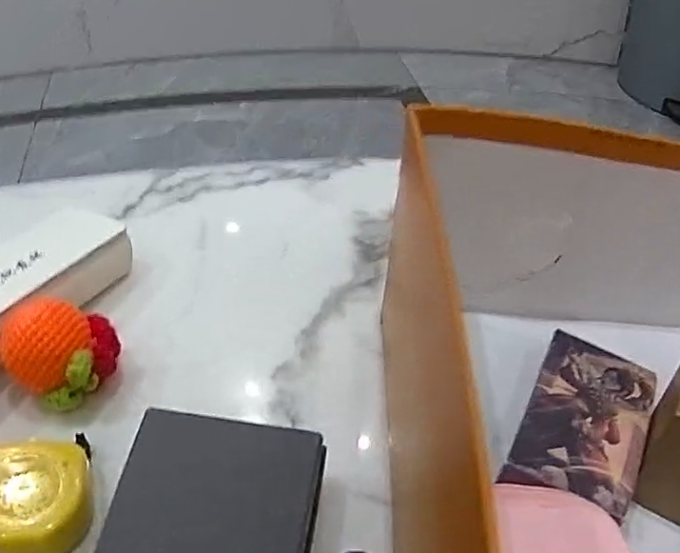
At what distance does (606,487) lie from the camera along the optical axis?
0.264 m

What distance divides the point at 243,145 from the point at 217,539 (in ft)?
3.511

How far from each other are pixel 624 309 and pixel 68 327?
0.911 ft

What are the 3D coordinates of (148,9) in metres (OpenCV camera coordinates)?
(-0.380, -0.586, 1.434)

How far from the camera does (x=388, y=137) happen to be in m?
1.295

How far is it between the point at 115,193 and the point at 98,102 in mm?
1030

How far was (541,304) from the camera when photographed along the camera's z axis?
35.8 cm

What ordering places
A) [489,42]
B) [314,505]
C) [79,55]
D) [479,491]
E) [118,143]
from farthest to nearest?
[489,42], [79,55], [118,143], [314,505], [479,491]

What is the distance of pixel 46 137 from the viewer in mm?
1247

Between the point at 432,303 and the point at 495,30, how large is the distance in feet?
5.066

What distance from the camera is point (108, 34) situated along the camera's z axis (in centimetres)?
144.7

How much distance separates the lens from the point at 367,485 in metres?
0.286

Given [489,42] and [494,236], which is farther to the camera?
[489,42]

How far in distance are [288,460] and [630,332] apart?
21.5cm

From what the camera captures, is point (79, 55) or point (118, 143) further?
point (79, 55)

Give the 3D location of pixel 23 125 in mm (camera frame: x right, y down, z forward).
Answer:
(-600, -314, 1283)

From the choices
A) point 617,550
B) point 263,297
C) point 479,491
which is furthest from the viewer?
point 263,297

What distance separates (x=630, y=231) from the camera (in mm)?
330

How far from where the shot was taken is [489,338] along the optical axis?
1.151 feet

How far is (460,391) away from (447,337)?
24 millimetres

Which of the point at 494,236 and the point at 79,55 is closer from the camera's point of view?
the point at 494,236

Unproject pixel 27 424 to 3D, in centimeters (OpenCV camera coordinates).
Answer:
(-13.9, 6.4, 29.2)

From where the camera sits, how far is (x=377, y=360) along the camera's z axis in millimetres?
339
